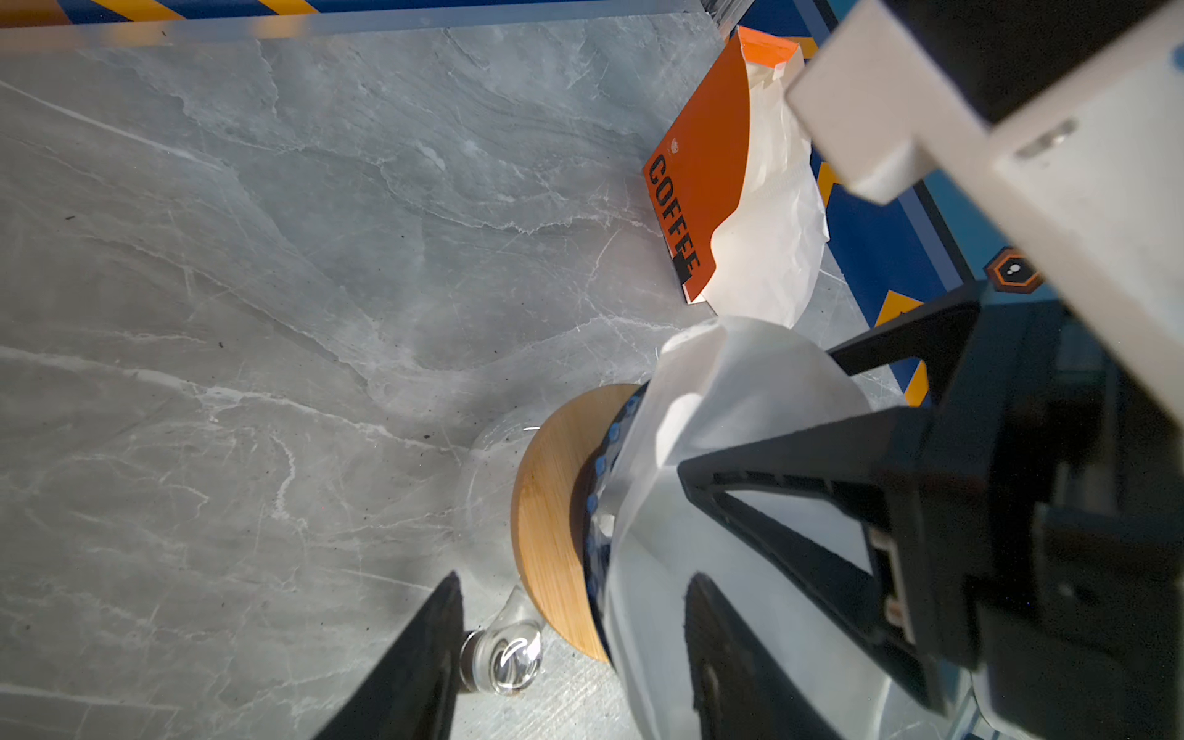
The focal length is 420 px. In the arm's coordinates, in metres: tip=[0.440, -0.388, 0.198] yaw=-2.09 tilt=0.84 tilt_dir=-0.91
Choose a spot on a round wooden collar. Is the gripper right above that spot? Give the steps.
Round wooden collar: pixel (544, 512)
Where the gripper would land: (456, 535)
Offset right in the image ≈ 0.013 m
Offset up in the image ≈ 0.016 m
Image right, in the arm's axes = (cos(yaw), sin(yaw)) = (cos(-2.09), sin(-2.09)) = (-0.496, -0.868)
Image up, in the arm's axes = (-sin(yaw), cos(yaw)) = (0.868, -0.496)
Move = offset right × image right + offset up × image up = 0.013 × (-0.496, -0.868) + 0.016 × (0.868, -0.496) = (0.007, -0.019) m
Target = tip + move = (0.440, -0.388) + (0.007, -0.019) = (0.447, -0.407) m
Length of the move = √(0.007² + (-0.019)²) = 0.02025 m
Lined up (within 0.02 m)? 0.02025 ≥ 0.02, so no
